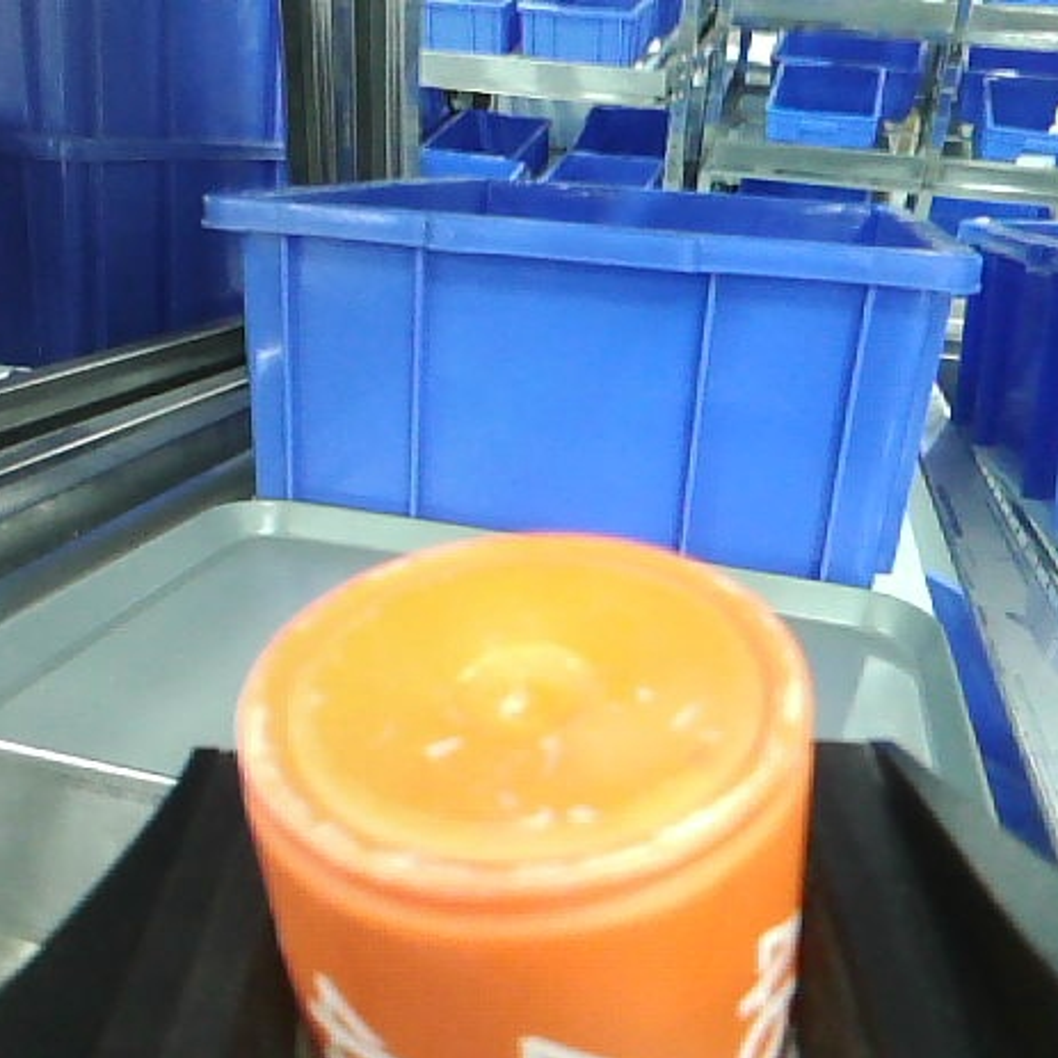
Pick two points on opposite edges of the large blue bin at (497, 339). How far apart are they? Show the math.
Real size ≈ 32.3 cm
Opposite edges: (245, 302), (923, 404)
Size in the image = √((923 − 245)² + (404 − 302)²) = 686 px
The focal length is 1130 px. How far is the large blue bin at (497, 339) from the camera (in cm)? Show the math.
Depth = focal length × real size ÷ size in the image = 1130 × 32.3 ÷ 686 = 53.2 cm
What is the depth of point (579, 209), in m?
0.78
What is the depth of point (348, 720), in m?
0.09
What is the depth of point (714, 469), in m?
0.54
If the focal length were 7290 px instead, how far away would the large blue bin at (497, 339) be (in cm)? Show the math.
Depth = focal length × real size ÷ size in the image = 7290 × 32.3 ÷ 686 = 343.2 cm
